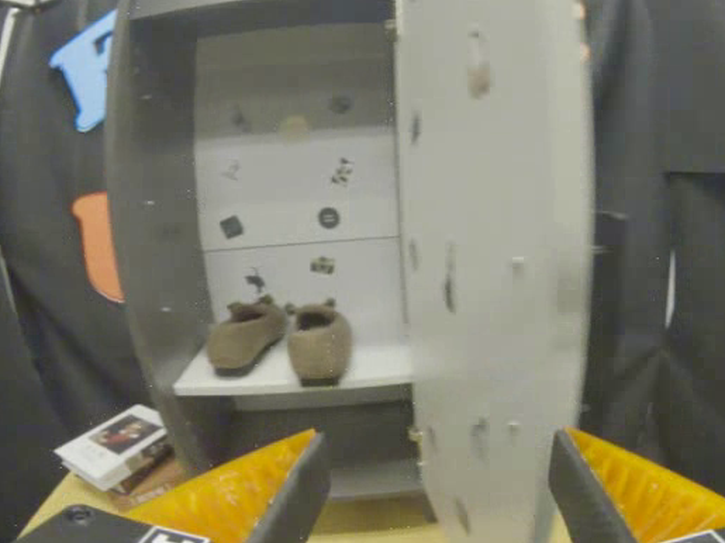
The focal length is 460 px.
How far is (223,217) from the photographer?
785mm

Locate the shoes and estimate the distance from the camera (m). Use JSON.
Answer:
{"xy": [324, 346], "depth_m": 0.566}

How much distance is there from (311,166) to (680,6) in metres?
1.043

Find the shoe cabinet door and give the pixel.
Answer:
(493, 215)

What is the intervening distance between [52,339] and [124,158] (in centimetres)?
80.8

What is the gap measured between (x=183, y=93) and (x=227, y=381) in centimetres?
52.5

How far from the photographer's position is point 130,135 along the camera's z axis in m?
0.500

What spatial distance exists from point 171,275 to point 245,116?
1.128ft

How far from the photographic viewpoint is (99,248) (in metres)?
0.940

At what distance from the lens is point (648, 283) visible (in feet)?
3.454

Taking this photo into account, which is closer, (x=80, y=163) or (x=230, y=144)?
(x=230, y=144)

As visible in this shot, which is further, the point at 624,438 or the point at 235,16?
the point at 624,438

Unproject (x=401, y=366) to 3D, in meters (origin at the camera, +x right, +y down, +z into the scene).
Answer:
(0.051, 0.147, 0.608)

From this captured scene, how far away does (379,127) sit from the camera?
77.2 cm

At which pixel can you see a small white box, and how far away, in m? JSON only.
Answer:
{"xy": [113, 445], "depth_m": 0.732}

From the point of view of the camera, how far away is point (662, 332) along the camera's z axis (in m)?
1.080

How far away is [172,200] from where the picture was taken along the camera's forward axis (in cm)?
65.6

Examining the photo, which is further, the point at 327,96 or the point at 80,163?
the point at 80,163

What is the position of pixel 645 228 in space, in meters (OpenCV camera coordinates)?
(0.720, -0.130, 1.021)

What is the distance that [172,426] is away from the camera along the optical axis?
0.558 meters
